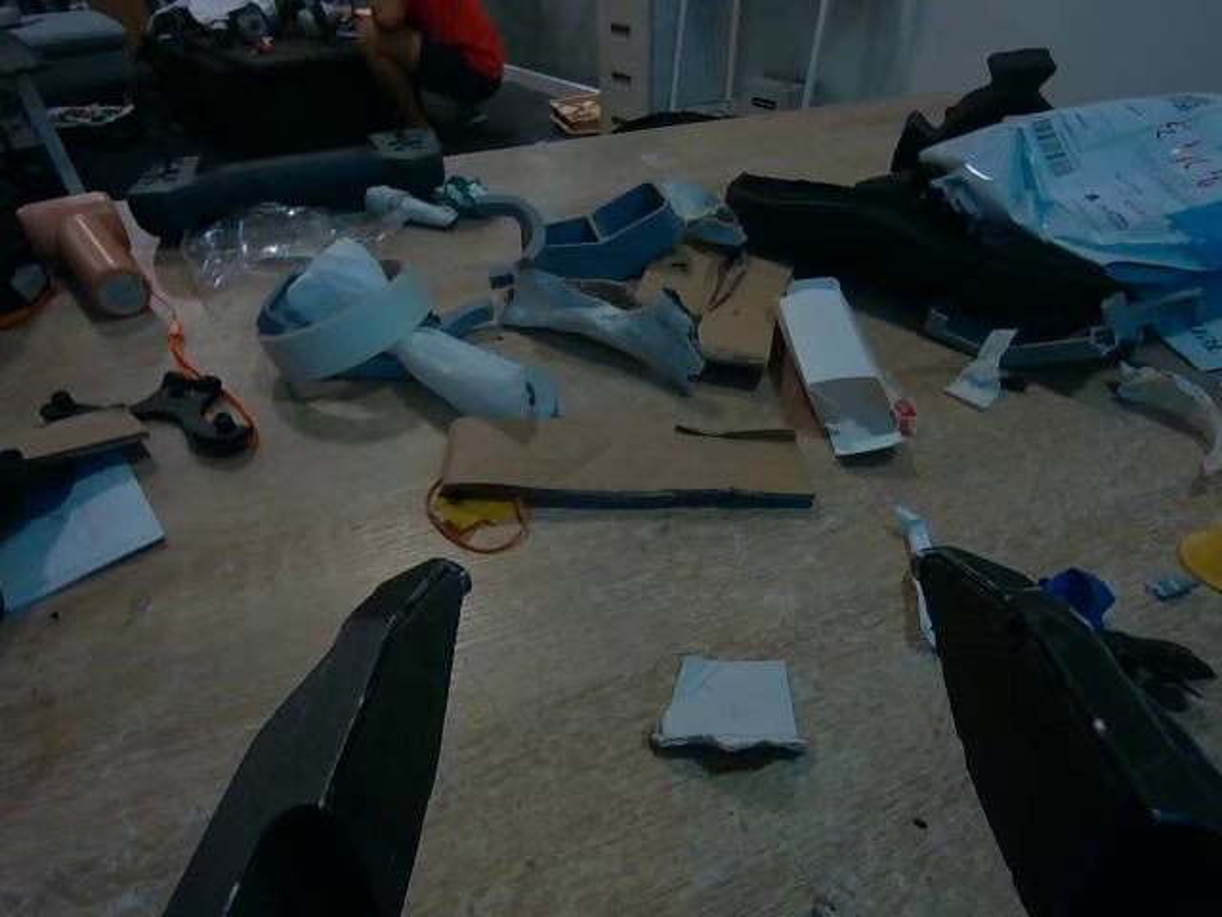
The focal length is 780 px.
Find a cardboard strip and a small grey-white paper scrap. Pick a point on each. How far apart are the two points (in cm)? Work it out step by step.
Cardboard strip: at (621, 465), depth ≈ 31.0 cm
Small grey-white paper scrap: at (726, 705), depth ≈ 23.2 cm
Difference in the image plane ≈ 7.7 cm
Depth difference = 31.0 − 23.2 = 7.8 cm
Total distance = √(difference in the image plane² + depth difference²) = √(7.7² + 7.8²) = 11.0 cm
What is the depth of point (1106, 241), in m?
0.374
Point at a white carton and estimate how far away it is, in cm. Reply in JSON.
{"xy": [839, 365], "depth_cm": 33.7}
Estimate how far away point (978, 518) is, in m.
0.296
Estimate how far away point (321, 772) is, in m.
0.067
